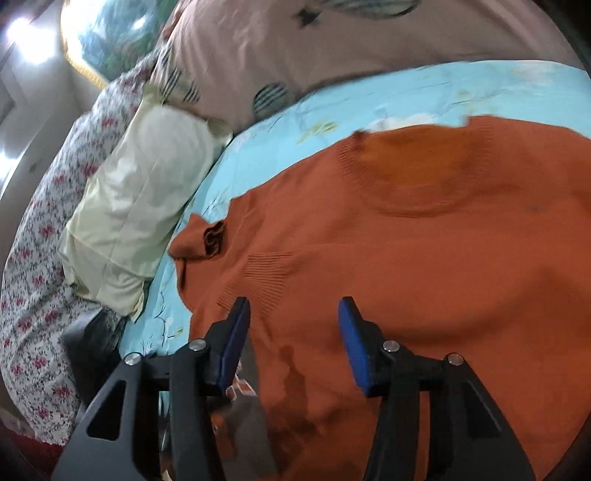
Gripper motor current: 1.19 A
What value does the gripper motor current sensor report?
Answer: 1.19 A
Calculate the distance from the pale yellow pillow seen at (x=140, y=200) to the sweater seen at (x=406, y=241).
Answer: The distance separating the pale yellow pillow seen at (x=140, y=200) and the sweater seen at (x=406, y=241) is roughly 55.0 cm.
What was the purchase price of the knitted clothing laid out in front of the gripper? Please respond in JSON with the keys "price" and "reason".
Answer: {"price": null, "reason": "The purchase price cannot be determined from the photo."}
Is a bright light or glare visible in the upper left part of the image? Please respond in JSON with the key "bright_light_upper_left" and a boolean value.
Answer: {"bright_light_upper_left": true}
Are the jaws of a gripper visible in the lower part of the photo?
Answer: Yes, black gripper jaws are visible in the lower part of the photo.
